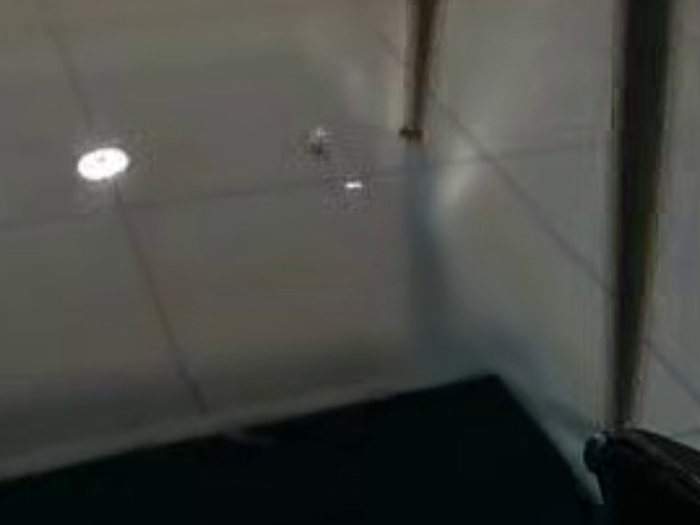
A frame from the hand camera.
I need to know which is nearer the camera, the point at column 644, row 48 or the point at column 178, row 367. point at column 644, row 48
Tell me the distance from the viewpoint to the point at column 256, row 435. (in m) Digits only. 1.105
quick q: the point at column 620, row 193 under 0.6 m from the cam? no
